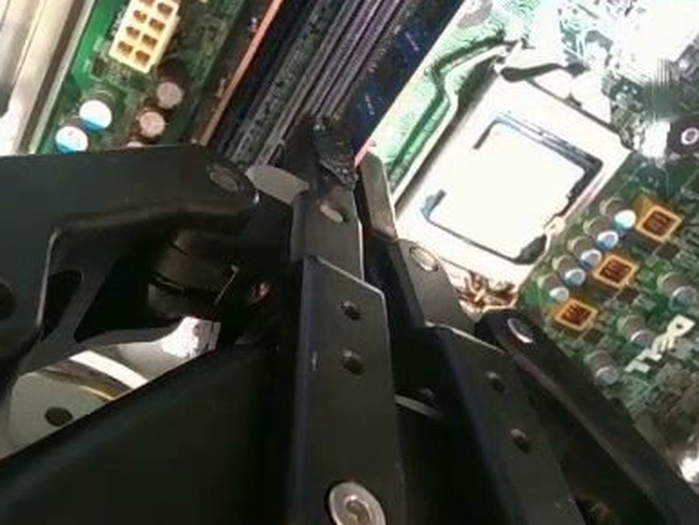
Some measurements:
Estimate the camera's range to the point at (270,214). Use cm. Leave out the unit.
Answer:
11.8
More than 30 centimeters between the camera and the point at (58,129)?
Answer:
no
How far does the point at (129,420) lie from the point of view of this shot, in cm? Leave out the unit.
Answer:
7.1
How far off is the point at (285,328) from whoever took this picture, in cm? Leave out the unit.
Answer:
9.0
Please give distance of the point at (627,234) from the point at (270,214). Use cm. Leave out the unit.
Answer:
13.4
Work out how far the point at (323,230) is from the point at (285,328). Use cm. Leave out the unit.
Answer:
2.9
